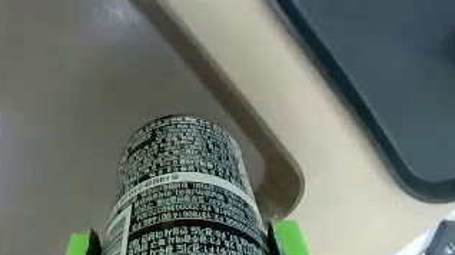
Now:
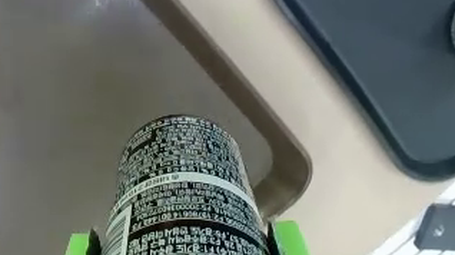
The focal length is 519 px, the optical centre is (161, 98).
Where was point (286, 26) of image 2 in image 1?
[284, 32]
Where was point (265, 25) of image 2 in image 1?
[261, 30]
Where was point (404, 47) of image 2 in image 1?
[411, 60]
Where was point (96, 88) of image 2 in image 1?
[83, 89]
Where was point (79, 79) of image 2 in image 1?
[66, 79]
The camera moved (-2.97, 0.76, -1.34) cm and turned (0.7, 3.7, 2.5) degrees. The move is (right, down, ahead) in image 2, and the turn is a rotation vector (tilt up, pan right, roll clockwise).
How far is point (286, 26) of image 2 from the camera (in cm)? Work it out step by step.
Same point in image 1: (284, 32)
Lens distortion: small
With the camera's turn undone = (284, 32) rotated by (-0.7, -3.7, -2.5) degrees = (246, 35)
Disparity in x = 246 - 286 = -40 px
Pixels from centre = 246 - 161 = 85 px
Depth = (focal length * move right - pixels from centre * move ahead) / disparity = (519 * (-2.97) - 85 * (-1.34)) / (-40) = (-1541.43 - (-113.9)) / (-40) = -1427.53 / (-40) = 35.7 cm
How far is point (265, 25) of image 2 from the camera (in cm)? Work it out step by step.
Same point in image 1: (261, 30)
Lens distortion: small
With the camera's turn undone = (261, 30) rotated by (-0.7, -3.7, -2.5) degrees = (224, 34)
Disparity in x = 224 - 265 = -41 px
Pixels from centre = 224 - 161 = 63 px
Depth = (focal length * move right - pixels from centre * move ahead) / disparity = (519 * (-2.97) - 63 * (-1.34)) / (-41) = (-1541.43 - (-84.42)) / (-41) = -1457.01 / (-41) = 35.5 cm
